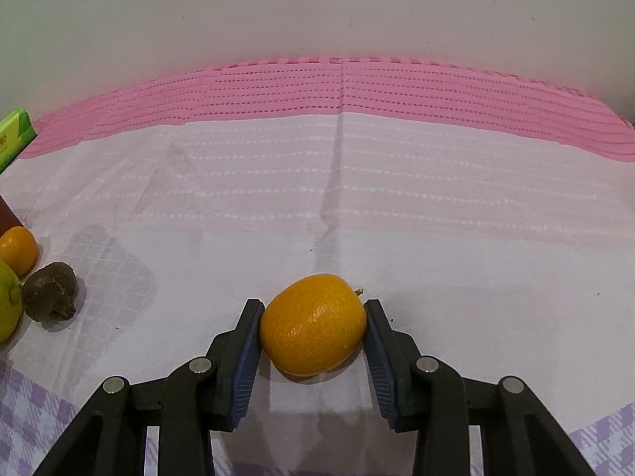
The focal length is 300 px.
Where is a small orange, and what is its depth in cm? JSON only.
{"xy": [312, 326], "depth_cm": 9.5}
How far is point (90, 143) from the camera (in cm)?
25.9
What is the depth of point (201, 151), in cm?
22.0
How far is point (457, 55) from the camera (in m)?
0.310
